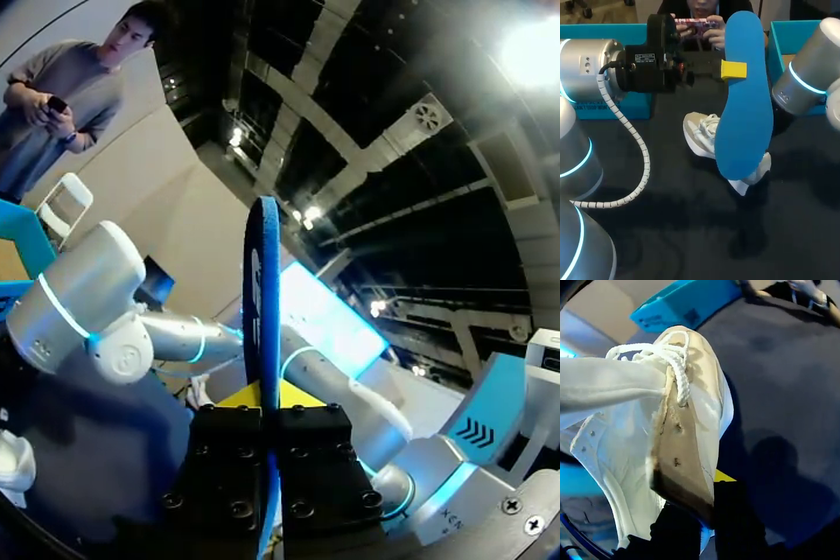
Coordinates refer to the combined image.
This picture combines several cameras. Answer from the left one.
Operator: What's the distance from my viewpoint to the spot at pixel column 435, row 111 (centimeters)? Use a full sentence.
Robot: Along the camera's viewing axis, the spot at pixel column 435, row 111 is 259.1 cm out.
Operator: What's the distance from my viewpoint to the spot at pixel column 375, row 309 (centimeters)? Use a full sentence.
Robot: Along the camera's viewing axis, the spot at pixel column 375, row 309 is 802.9 cm out.
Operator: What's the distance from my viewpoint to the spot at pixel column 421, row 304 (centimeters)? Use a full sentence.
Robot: Along the camera's viewing axis, the spot at pixel column 421, row 304 is 621.9 cm out.
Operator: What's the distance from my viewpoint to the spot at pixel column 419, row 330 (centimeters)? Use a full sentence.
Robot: Along the camera's viewing axis, the spot at pixel column 419, row 330 is 689.5 cm out.
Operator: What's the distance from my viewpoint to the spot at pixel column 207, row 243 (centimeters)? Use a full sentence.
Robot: Along the camera's viewing axis, the spot at pixel column 207, row 243 is 229.8 cm out.
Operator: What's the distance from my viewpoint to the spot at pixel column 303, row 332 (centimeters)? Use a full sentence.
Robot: Along the camera's viewing axis, the spot at pixel column 303, row 332 is 178.6 cm out.
